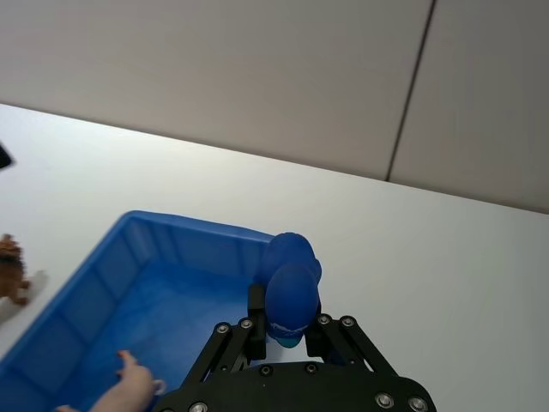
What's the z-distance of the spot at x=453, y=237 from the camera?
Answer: 41.6 cm
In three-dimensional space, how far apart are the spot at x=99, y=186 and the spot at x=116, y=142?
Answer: 12.1 cm
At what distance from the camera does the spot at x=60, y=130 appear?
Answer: 62.0 cm
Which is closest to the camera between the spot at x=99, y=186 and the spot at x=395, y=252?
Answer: the spot at x=395, y=252
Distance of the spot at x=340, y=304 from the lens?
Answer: 35.4 cm
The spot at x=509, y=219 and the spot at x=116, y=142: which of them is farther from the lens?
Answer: the spot at x=116, y=142
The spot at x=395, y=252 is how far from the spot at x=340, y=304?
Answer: 10.1 cm
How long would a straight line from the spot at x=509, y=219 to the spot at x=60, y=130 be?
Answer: 74.2 cm
